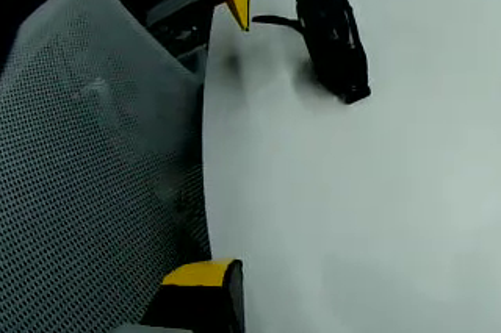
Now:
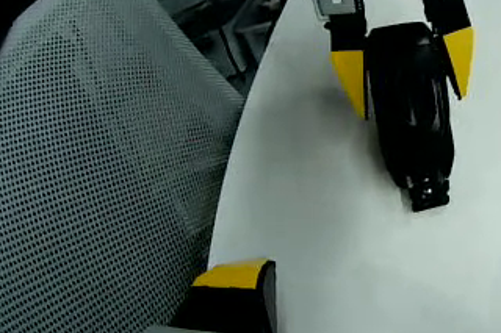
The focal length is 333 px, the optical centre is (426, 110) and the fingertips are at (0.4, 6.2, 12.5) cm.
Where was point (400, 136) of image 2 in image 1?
[327, 46]
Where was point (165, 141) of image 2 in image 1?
[141, 124]
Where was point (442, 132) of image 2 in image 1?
[356, 47]
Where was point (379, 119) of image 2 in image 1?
[310, 49]
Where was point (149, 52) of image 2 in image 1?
[124, 51]
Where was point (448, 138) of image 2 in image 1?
[361, 51]
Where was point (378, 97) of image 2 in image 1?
[307, 32]
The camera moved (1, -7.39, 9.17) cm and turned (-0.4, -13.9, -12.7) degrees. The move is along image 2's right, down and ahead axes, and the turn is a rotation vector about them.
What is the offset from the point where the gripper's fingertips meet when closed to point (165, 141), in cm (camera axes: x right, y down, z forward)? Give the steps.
In image 1: (141, 124)
Lens distortion: too large to triangulate
Depth ~ 19.4 cm
Right of the camera ~ -19.7 cm
Down from the camera ~ 2.4 cm
Offset = (right, down, depth) - fingertips = (-19.7, 2.4, 19.4) - (0.4, 6.2, 12.5) = (-20.1, -3.8, 6.9) cm
Would the fingertips close on that exact spot? no
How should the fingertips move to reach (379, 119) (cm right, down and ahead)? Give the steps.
In image 1: (310, 49)
Lens distortion: too large to triangulate
Depth ~ 19.1 cm
Right of the camera = (x - centre x) * depth / focal length = (379 - 426) * 19.1 / 333 = -2.7 cm
Down from the camera = (y - centre y) * depth / focal length = (119 - 110) * 19.1 / 333 = 0.5 cm
Offset = (right, down, depth) - fingertips = (-2.7, 0.5, 19.1) - (0.4, 6.2, 12.5) = (-3.1, -5.7, 6.6) cm
Would the fingertips close on that exact spot? no
